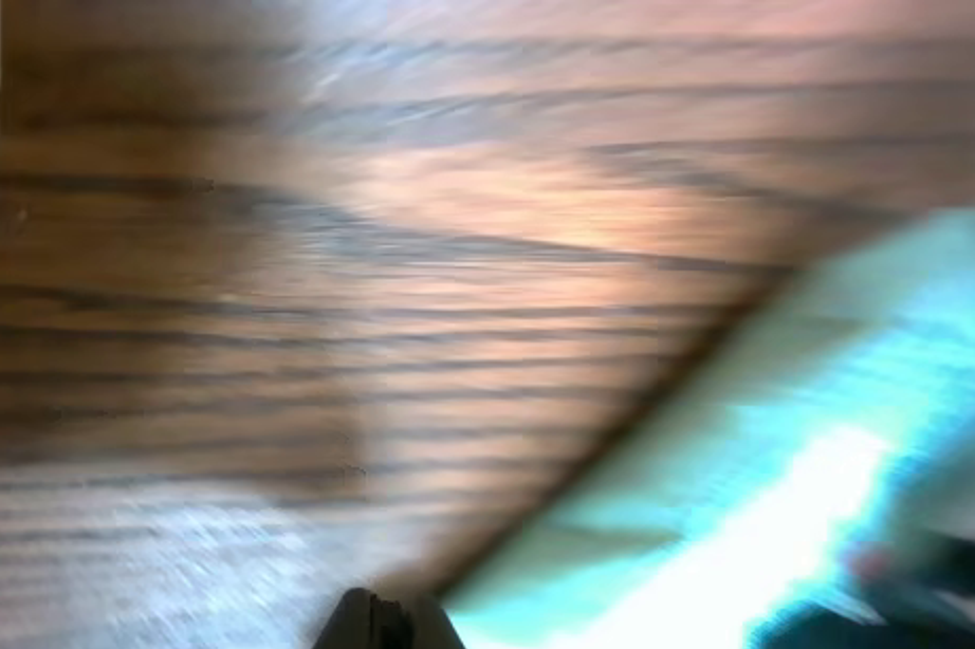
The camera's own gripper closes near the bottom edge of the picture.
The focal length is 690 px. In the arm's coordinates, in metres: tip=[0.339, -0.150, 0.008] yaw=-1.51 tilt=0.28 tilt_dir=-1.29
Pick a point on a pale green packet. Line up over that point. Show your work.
Pale green packet: at (859, 394)
Going straight down, the gripper lands at: (352, 545)
Offset right in the picture ≈ 0.077 m
Offset up in the picture ≈ 0.026 m
Picture right, in the arm's axes = (cos(yaw), sin(yaw)) = (cos(-1.51), sin(-1.51)) = (0.061, -0.998)
Picture up, in the arm's axes = (-sin(yaw), cos(yaw)) = (0.998, 0.061)
Move = offset right × picture right + offset up × picture up = 0.077 × (0.061, -0.998) + 0.026 × (0.998, 0.061) = (0.031, -0.075) m
Goal = tip + move = (0.339, -0.150) + (0.031, -0.075) = (0.370, -0.225) m
Length of the move = √(0.031² + (-0.075)²) = 0.081 m
Lined up to begin with (within 0.02 m)? 0.081 ≥ 0.02, so no
